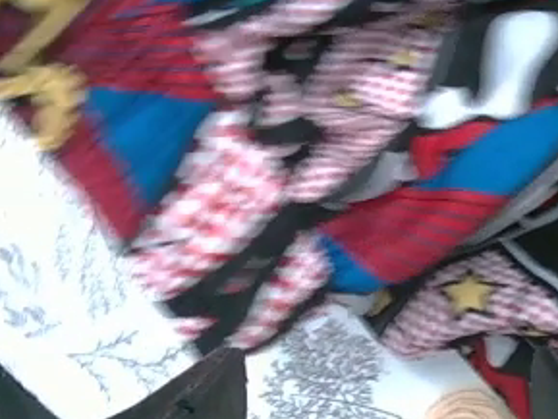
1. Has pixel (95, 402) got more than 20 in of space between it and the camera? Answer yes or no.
No
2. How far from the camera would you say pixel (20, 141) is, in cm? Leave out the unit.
41.6
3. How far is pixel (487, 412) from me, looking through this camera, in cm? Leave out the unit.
27.8
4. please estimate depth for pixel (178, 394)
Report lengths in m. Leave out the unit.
0.116
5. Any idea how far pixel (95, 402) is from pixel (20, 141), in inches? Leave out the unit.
5.6
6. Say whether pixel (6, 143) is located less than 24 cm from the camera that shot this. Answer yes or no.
No
